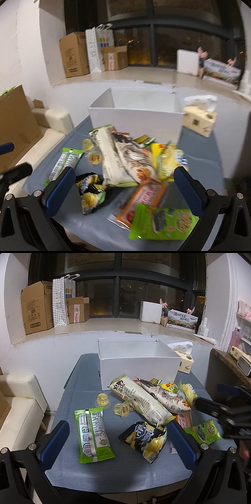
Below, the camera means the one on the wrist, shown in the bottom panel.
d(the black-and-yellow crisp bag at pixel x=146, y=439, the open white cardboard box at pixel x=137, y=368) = 21.8 centimeters
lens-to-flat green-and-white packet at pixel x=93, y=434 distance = 24.8 centimeters
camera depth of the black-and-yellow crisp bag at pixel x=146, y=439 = 22.3 centimeters
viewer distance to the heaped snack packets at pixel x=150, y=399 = 27.9 centimeters
